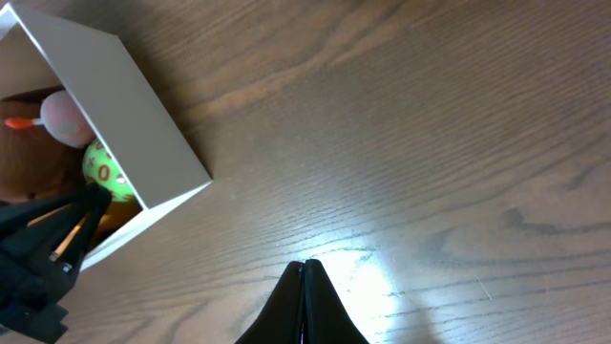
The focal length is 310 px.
side shift to align with the green ball: left by 0.174 m
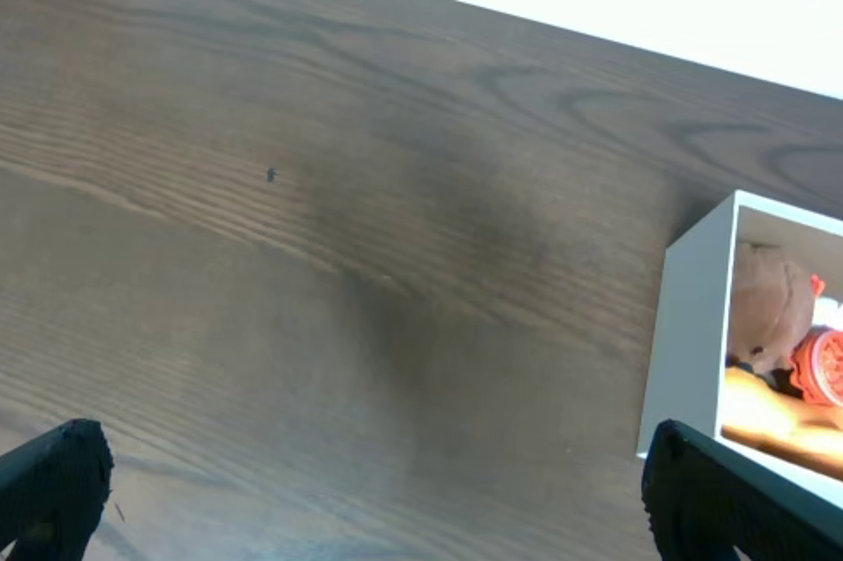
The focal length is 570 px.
side shift to align with the brown plush at (770, 289): right by 0.280 m
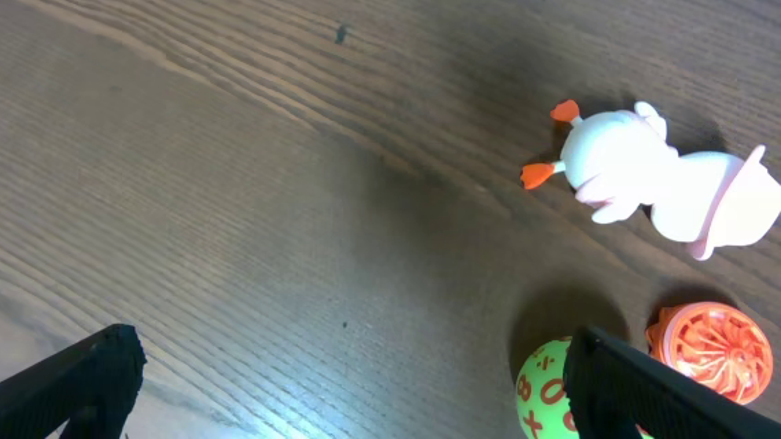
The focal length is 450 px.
side shift to align with the pink toy: right by 0.190 m
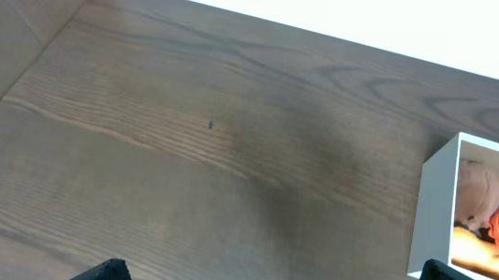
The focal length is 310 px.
side shift to align with the brown plush at (477, 190): right by 0.271 m
